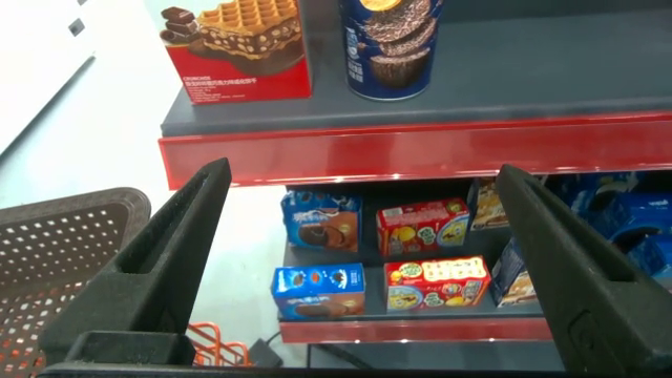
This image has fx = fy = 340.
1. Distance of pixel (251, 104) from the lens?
24.4 centimeters
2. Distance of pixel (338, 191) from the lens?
55.6 centimeters
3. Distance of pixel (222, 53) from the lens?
21.9 centimeters
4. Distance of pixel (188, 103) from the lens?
25.2 centimeters
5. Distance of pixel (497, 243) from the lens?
57.0 centimeters
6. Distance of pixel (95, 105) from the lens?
166.8 centimeters
